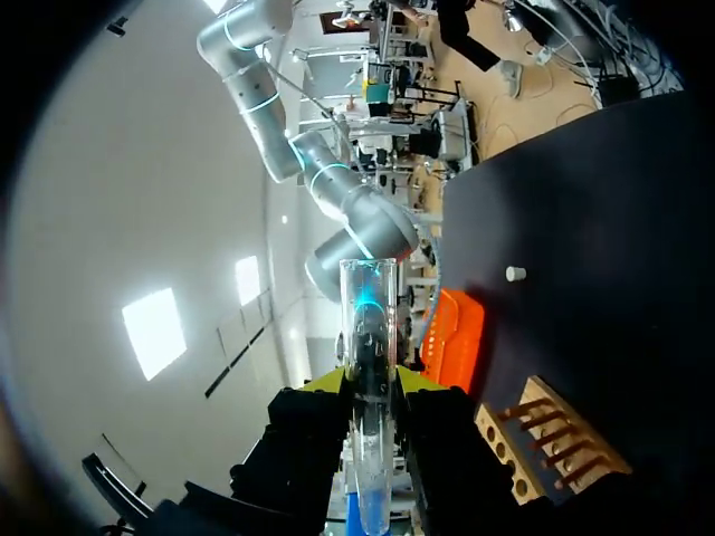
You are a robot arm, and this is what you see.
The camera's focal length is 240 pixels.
Okay, the spot at <302, 277> versus the spot at <270, 222>: which one's closer to the camera?
=> spot at <270, 222>
For this image, determine the depth of the spot at <236, 273>. Answer in cm. Number only.
=> 272
does the spot at <272, 310> exceed 800 cm in distance from the camera
=> no
Distance, the spot at <272, 310> to the spot at <270, 222> (cm)? Number only.
=> 152
Based on this photo, what's the distance between the spot at <230, 187> and the spot at <302, 277> (cm)? Number only.
=> 318
Which is nearer in depth, the spot at <230, 187> or the spot at <315, 329>?
=> spot at <230, 187>
Along the viewing direction, how far away is the spot at <551, 394> (cm)? Number only.
=> 20
